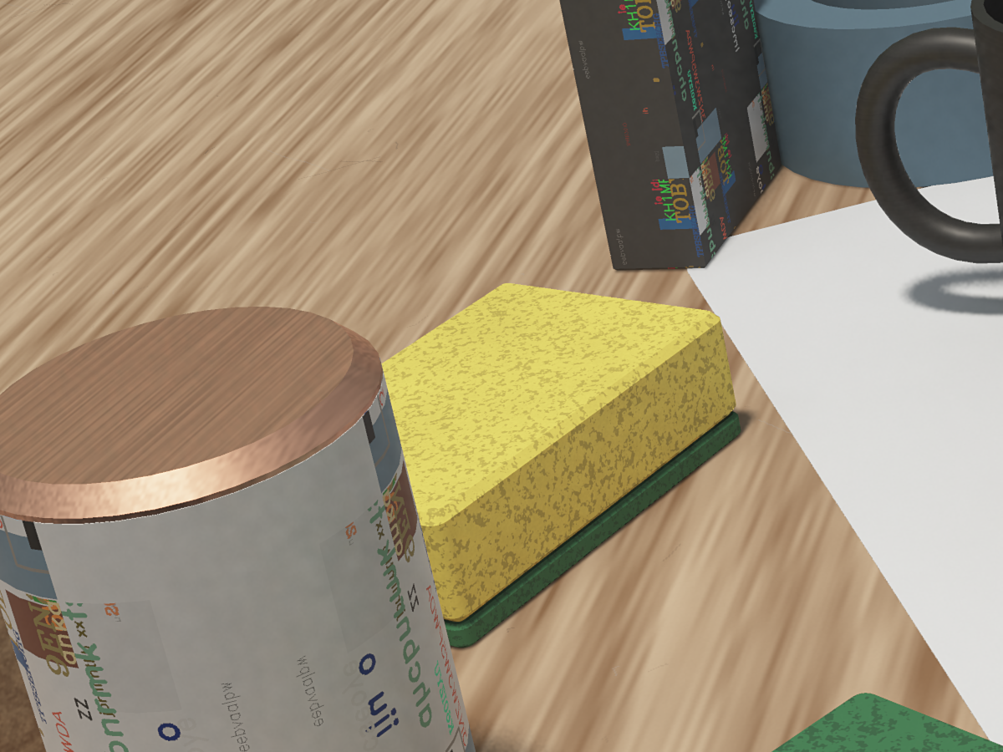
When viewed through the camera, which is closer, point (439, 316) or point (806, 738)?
point (806, 738)

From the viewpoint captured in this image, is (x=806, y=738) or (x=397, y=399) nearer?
(x=806, y=738)

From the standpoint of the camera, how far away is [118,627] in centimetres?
43.8

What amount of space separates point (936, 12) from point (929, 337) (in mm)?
119

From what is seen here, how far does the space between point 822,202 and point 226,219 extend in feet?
0.653

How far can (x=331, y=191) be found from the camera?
0.862m

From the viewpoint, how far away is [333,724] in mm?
450

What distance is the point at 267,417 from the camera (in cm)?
44.1

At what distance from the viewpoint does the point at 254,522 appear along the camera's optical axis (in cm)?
43.2

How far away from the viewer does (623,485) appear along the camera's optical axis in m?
0.615

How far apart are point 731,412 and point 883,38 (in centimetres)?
15.3

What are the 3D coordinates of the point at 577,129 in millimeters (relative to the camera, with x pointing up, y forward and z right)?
(79, 869, 24)

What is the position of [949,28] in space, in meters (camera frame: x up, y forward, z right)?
(0.083, 0.647, 0.107)

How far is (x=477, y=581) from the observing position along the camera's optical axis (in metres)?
0.580

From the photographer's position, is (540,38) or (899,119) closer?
(899,119)

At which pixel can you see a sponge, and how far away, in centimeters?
[549,434], 59.5 centimeters

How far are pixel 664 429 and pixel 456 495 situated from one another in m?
0.069

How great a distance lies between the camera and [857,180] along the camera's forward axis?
774 millimetres
